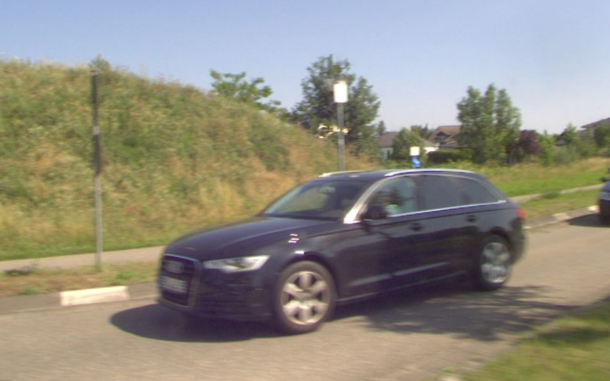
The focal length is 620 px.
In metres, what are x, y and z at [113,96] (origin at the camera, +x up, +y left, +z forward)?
(2.77, 5.85, 18.67)

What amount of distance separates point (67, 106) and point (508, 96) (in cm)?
3127

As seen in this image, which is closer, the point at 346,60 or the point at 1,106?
the point at 1,106

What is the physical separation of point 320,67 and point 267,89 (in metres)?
7.13

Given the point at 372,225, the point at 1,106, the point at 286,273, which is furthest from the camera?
the point at 1,106

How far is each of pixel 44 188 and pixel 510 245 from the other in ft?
34.7

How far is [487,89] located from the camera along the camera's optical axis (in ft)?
137

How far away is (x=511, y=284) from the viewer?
26.2ft

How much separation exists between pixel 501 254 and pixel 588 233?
7.06 metres

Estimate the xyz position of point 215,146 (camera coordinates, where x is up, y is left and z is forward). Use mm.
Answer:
(1306, 2714, 18640)

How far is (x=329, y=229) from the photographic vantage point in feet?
19.5

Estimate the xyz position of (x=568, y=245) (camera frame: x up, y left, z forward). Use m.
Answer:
(-0.97, -4.85, 11.65)

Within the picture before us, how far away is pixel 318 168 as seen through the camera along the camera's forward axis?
2037 centimetres

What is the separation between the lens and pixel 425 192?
7.03 meters

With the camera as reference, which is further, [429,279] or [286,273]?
[429,279]

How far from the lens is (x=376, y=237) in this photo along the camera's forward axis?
20.6 ft

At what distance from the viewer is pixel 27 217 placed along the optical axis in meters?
13.1

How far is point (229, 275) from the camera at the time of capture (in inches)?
217

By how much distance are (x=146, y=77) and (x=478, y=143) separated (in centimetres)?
2688

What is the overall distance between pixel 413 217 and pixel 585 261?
14.3ft

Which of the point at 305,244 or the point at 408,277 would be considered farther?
the point at 408,277

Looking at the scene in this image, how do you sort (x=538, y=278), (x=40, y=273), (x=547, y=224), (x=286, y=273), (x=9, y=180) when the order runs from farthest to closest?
(x=547, y=224), (x=9, y=180), (x=40, y=273), (x=538, y=278), (x=286, y=273)

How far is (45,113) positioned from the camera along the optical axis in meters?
16.9
